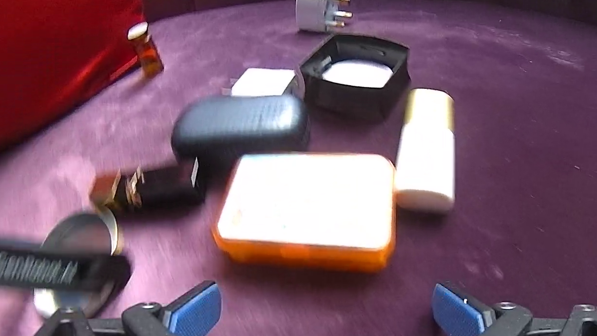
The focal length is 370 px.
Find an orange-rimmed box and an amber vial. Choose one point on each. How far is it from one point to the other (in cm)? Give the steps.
Orange-rimmed box: at (293, 209), depth ~ 16.8 cm
Amber vial: at (139, 35), depth ~ 28.0 cm
Gap across the image ~ 21.9 cm
Depth gap = 28.0 - 16.8 = 11.2 cm
Total distance = sqrt(gap across the image**2 + depth gap**2) = sqrt(21.9**2 + 11.2**2) = 24.6 cm
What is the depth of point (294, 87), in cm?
25.0
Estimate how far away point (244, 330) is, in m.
0.161
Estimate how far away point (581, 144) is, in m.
0.204
